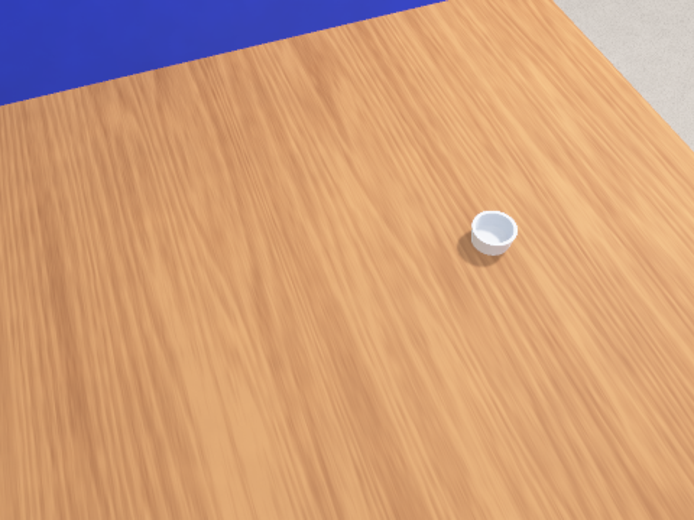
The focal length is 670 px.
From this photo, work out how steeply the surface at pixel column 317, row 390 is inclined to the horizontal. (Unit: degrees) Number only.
0
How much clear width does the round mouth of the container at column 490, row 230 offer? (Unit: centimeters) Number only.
3
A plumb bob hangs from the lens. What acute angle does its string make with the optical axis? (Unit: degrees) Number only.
35
